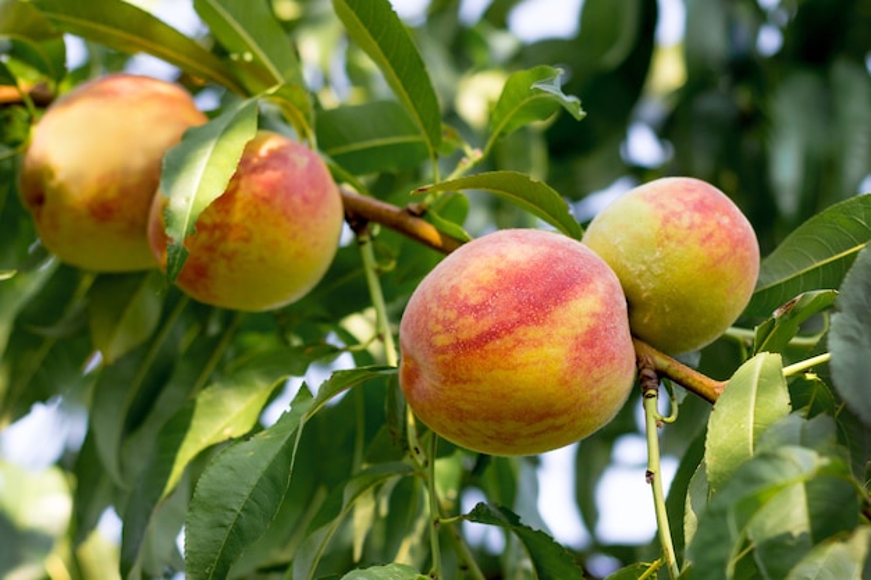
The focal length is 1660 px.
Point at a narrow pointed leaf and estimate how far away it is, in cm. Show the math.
Pixel: (202, 173)
Opposite edges: (167, 278), (245, 100)
Size in pixels = sqrt((245 - 167)^2 + (278 - 100)^2) = 194 px
Actual size: about 6.3 cm
Depth = focal length * actual size / size in pixels = 1660 * 6.3 / 194 = 53.9 cm
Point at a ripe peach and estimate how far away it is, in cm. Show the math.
Pixel: (516, 344)
Opposite edges: (400, 380), (625, 310)
Size in pixels = sqrt((625 - 400)^2 + (380 - 310)^2) = 236 px
Actual size: about 7.0 cm
Depth = focal length * actual size / size in pixels = 1660 * 7.0 / 236 = 49.2 cm
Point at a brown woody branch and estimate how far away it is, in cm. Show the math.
Pixel: (397, 220)
Opposite edges: (340, 191), (458, 246)
Size in pixels = sqrt((458 - 340)^2 + (246 - 191)^2) = 130 px
Actual size: about 4.7 cm
Depth = focal length * actual size / size in pixels = 1660 * 4.7 / 130 = 60.0 cm
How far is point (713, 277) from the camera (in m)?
0.52
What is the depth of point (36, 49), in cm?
65.3
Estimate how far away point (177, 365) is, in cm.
66.3
